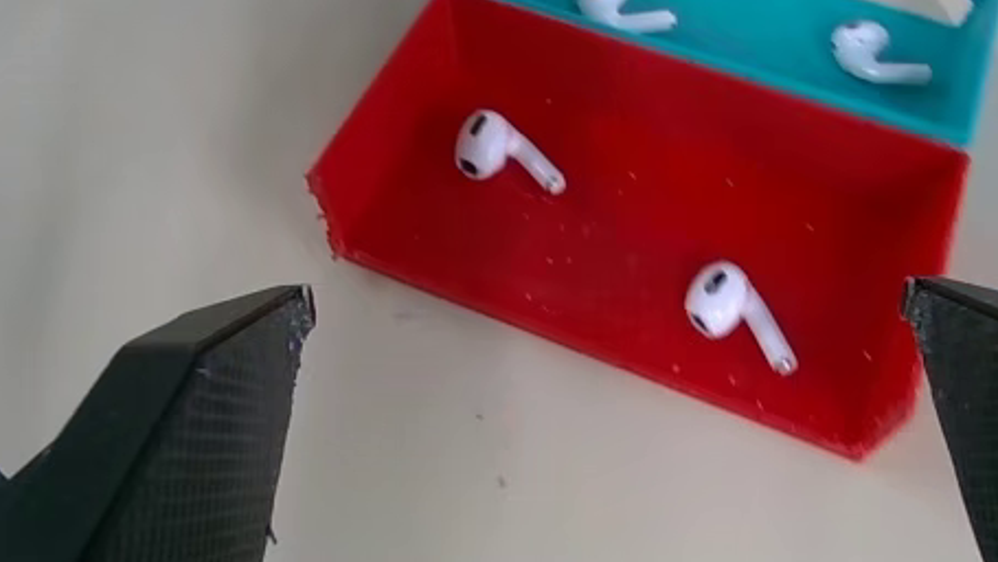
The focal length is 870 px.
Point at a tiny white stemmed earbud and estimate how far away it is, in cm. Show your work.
Position in the image: (860, 40)
Opposite edges: (838, 27), (905, 84)
Size in the image = sqrt((905 - 838)**2 + (84 - 27)**2) = 88 px
True size ~ 2.7 cm
Depth = focal length * true size / size in the image = 870 * 2.7 / 88 = 26.7 cm
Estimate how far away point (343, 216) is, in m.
0.24
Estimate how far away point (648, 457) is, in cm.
22.2
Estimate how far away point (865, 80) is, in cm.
27.0
